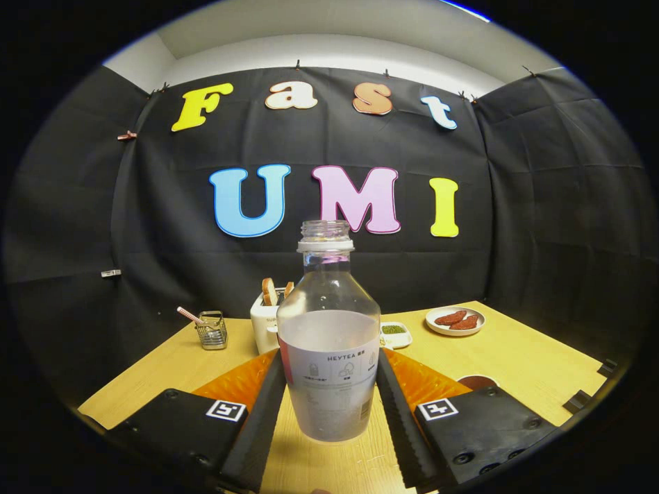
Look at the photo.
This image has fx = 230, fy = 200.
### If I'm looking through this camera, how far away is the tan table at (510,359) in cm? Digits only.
36.1

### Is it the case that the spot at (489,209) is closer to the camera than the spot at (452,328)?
No

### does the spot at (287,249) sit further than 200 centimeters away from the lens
No

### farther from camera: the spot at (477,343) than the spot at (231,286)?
No

